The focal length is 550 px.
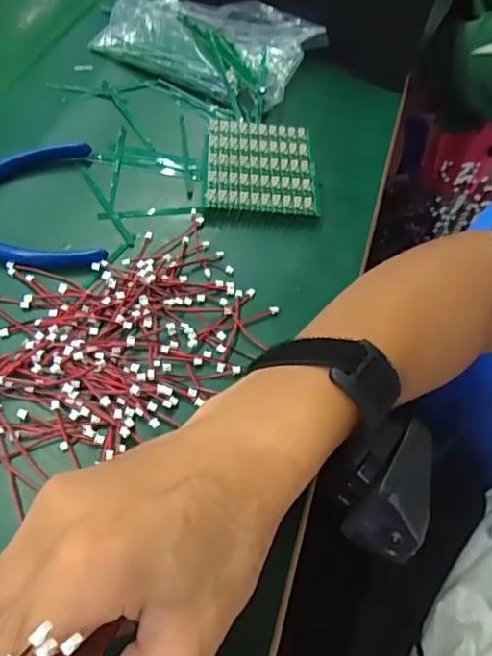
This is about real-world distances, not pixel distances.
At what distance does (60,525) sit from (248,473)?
0.065 metres

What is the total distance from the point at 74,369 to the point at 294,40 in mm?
348

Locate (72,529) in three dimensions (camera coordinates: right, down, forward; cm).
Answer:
(-5.0, 5.8, 16.4)

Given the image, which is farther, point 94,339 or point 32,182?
point 32,182

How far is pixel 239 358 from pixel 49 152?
201mm

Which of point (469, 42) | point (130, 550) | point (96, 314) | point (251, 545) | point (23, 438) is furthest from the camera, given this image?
point (469, 42)

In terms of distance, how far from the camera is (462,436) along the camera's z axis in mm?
591

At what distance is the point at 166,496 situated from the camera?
182 mm

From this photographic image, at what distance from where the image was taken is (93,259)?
338 millimetres

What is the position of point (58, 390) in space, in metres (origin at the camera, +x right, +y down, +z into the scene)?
(-0.098, 0.032, 0.291)

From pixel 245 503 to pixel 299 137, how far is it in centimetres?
30.3

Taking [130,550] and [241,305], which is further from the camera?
[241,305]

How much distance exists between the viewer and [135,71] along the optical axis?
1.491 ft

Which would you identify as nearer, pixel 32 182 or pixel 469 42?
pixel 32 182

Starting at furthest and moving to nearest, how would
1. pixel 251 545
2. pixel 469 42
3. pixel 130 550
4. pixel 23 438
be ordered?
1. pixel 469 42
2. pixel 23 438
3. pixel 251 545
4. pixel 130 550

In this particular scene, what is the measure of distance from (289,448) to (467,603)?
23.6 centimetres

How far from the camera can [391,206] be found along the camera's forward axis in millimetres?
695

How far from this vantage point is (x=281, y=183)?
0.385m

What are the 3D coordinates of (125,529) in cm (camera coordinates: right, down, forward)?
(-3.5, 5.9, 16.6)

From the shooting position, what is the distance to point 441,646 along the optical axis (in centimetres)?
35.5

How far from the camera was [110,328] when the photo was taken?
0.311 metres

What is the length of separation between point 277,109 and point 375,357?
11.12 inches

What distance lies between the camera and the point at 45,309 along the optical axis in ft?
1.054
